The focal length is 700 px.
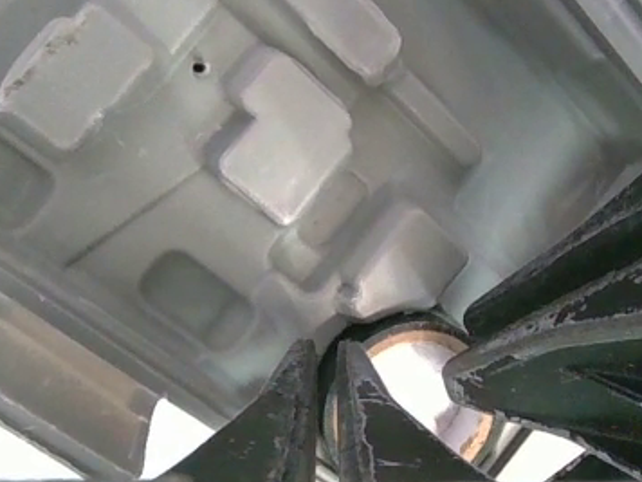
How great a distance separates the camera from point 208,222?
14.8 centimetres

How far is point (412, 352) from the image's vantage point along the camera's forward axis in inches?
6.15

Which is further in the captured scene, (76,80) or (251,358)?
(251,358)

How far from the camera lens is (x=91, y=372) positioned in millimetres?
130

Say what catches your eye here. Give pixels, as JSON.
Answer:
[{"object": "ring", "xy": [408, 327]}]

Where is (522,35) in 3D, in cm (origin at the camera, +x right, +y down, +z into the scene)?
(4.7, -4.8, 16.6)

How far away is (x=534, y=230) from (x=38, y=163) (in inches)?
4.64

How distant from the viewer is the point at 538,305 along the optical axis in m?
0.144

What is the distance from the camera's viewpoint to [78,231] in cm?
14.1

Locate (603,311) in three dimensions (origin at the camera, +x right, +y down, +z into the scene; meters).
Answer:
(0.046, 0.011, 0.112)

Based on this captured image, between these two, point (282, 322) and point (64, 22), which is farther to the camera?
point (282, 322)

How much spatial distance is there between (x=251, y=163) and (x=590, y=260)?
0.068 meters

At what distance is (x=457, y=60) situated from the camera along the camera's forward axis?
164 mm

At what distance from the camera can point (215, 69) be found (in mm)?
143

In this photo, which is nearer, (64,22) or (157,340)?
(64,22)

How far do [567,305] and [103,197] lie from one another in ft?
0.298

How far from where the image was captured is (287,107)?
0.142 metres

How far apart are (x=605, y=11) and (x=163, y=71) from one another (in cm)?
9.7
